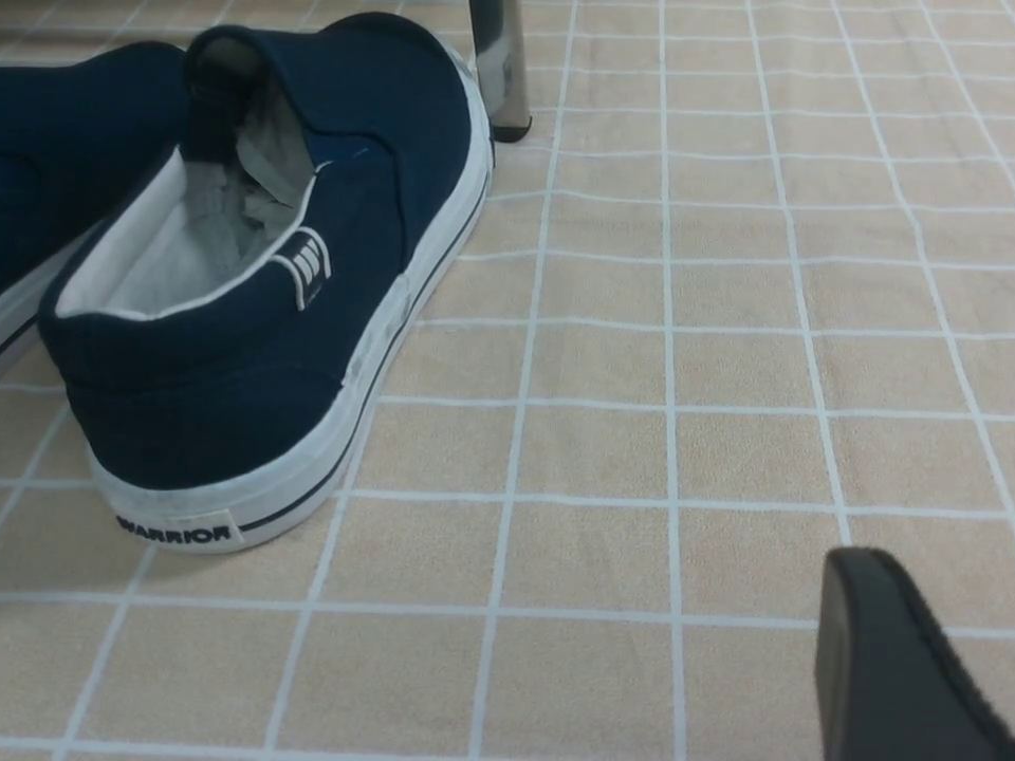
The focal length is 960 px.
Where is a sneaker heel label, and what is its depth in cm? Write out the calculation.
Position in the image: (201, 530)
Opposite edges: (129, 532), (236, 527)
Apparent size = √((236 − 129)² + (532 − 527)²) = 107 px
Physical size ≈ 3.0 cm
Depth = focal length × physical size ÷ apparent size = 960 × 3.0 ÷ 107 = 26.9 cm
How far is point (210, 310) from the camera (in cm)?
22.8
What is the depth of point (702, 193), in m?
0.39
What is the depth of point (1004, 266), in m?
0.35
